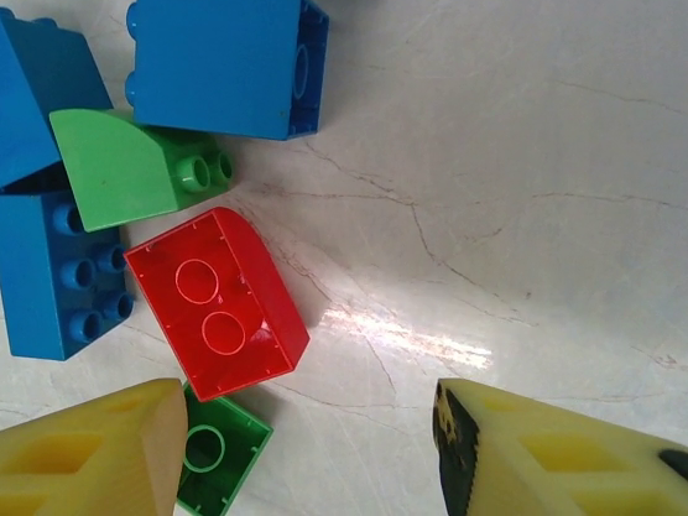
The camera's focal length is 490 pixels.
If each object's y is its pixel distance from the top edge of the image, which is farther from zero, the small red plastic brick at column 217, row 302 or the green curved brick at column 134, row 166?
Answer: The small red plastic brick.
Which is nearer to bumping into the top border of the picture: the small red plastic brick at column 217, row 302 or the green curved brick at column 134, row 166?
Answer: The green curved brick.
